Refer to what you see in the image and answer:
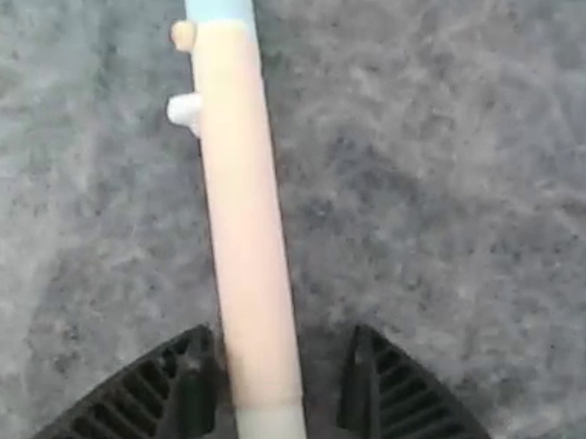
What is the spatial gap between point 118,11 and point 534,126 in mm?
96

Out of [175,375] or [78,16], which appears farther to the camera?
[78,16]

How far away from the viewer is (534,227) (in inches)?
5.91

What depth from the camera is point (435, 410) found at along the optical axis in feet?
0.351

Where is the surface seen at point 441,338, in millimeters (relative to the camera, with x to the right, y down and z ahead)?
(32, 26, 148)

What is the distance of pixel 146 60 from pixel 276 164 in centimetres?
3.7

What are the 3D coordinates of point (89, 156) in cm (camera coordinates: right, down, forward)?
(-4.5, -1.4, 15.2)

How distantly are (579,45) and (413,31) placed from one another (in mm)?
36

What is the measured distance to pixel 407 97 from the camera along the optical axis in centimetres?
15.4

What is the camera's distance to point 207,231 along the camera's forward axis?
15.1 centimetres

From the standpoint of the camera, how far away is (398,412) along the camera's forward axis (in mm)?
108

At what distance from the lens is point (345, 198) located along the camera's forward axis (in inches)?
5.98

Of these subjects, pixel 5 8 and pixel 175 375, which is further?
pixel 5 8

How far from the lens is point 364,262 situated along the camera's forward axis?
150 mm

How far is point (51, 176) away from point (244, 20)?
0.178ft

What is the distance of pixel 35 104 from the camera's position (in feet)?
0.502

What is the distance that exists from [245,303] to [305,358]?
2.2 centimetres

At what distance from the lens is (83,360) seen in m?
0.147

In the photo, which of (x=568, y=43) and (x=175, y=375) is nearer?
(x=175, y=375)

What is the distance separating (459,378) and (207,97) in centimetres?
7.9

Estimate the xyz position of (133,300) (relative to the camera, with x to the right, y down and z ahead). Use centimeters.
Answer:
(-3.5, 1.8, 14.9)
